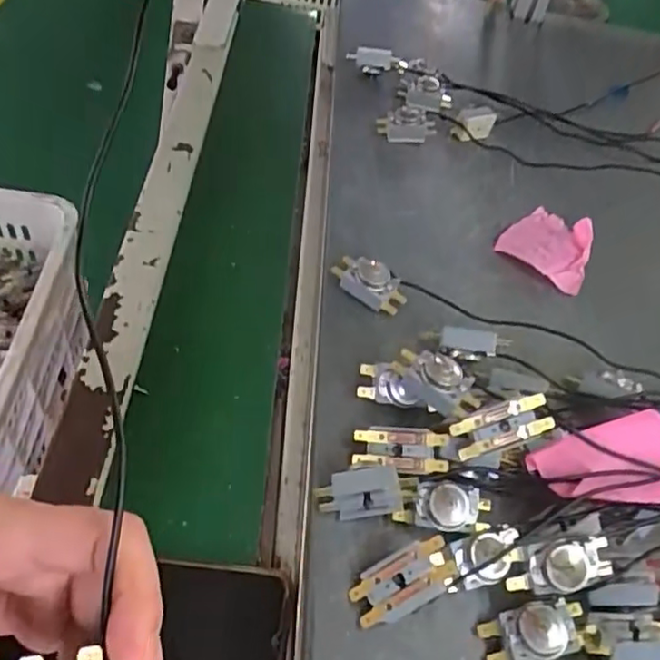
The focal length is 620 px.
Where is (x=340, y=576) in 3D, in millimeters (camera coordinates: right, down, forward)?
(6, 136, 340)

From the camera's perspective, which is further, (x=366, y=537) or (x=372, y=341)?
(x=372, y=341)

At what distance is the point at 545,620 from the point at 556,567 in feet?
0.091

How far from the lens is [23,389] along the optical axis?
2.039 feet

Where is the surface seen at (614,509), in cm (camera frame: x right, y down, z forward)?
(17.4, 11.0, 37.4)

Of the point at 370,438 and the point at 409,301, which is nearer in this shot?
the point at 370,438

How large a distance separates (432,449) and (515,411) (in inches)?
2.18

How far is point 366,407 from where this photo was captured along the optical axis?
0.414 meters

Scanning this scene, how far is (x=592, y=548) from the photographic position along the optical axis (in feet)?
1.127

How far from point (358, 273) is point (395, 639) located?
25.2cm

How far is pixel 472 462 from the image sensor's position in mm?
371

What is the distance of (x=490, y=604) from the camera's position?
13.49 inches

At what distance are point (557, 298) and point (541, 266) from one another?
3.1 cm

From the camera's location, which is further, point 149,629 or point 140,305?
point 140,305

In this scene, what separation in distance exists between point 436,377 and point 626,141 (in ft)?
1.639

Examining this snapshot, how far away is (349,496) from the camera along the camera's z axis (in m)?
0.349

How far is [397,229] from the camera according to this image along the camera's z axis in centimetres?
53.7

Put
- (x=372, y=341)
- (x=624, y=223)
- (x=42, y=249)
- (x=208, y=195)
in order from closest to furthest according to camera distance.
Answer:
(x=372, y=341), (x=208, y=195), (x=624, y=223), (x=42, y=249)

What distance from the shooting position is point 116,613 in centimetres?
17.8

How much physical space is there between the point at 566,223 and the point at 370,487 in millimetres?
372

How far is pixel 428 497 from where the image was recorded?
0.362 meters

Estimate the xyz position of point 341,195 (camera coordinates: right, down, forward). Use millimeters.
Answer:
(11, -124, 569)

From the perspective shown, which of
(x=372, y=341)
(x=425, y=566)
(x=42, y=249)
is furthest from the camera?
(x=42, y=249)
